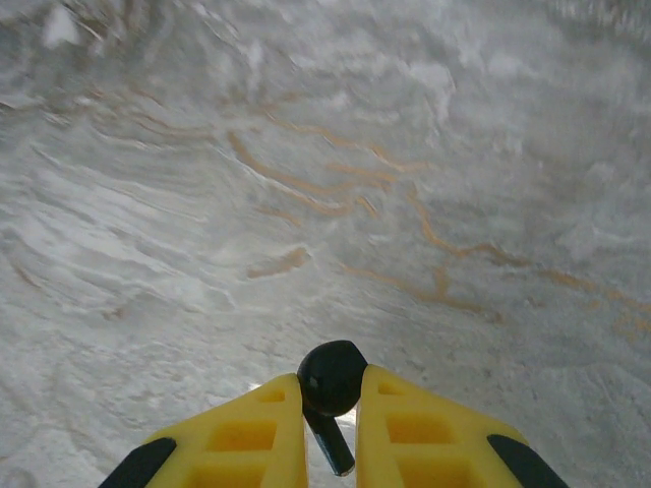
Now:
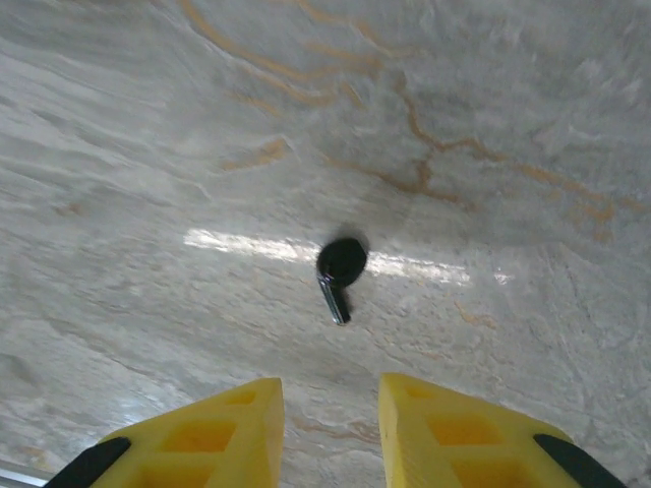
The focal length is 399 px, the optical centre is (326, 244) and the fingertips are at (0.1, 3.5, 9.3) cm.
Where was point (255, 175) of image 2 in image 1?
[277, 283]
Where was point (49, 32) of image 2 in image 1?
[132, 166]
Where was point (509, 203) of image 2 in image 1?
[540, 314]
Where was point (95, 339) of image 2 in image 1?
[105, 458]
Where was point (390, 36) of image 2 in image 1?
[400, 154]
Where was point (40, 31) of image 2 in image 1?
[126, 166]
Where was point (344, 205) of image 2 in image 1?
[361, 315]
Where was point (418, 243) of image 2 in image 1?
[441, 360]
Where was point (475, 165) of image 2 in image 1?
[495, 271]
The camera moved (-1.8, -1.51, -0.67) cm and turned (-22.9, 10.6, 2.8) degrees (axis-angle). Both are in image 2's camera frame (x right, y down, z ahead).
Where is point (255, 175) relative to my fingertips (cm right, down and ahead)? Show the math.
Same point in image 1: (277, 283)
Lens distortion: small
Corrected for the turn = (277, 283) rotated by (22.9, -10.6, -2.8) degrees = (193, 122)
Shift in x = 193 - 255 = -62 px
Pixels from centre = 193 - 326 = -133 px
Depth = (focal length · move right - pixels from centre · move ahead) / shift = (399 · (-1.8) - (-133) · (-0.67)) / (-62) = (-718.2 - 89.11) / (-62) = -807.31 / (-62) = 13.0 cm
Right of the camera = (x - centre x) · depth / focal length = (255 - 326) · 13.0 / 399 = -2.3 cm
Down from the camera = (y - centre y) · depth / focal length = (175 - 244) · 13.0 / 399 = -2.2 cm
Offset = (right, down, depth) - fingertips = (-2.3, -2.2, 13.0) - (0.1, 3.5, 9.3) = (-2.4, -5.7, 3.7) cm
Would closing now pinch that exact spot? no
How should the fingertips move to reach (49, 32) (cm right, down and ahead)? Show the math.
Same point in image 1: (132, 166)
Lens distortion: small
Corrected for the turn = (132, 166) rotated by (22.9, -10.6, -2.8) degrees = (-32, -35)
Shift in x = -32 - 49 = -81 px
Pixels from centre = -32 - 326 = -358 px
Depth = (focal length · move right - pixels from centre · move ahead) / shift = (399 · (-1.8) - (-358) · (-0.67)) / (-81) = (-718.2 - 239.86) / (-81) = -958.06 / (-81) = 11.8 cm
Right of the camera ≈ -8.3 cm
Down from the camera ≈ -6.4 cm
Offset = (right, down, depth) - fingertips = (-8.3, -6.4, 11.8) - (0.1, 3.5, 9.3) = (-8.4, -9.9, 2.5) cm
Would closing now pinch that exact spot? no
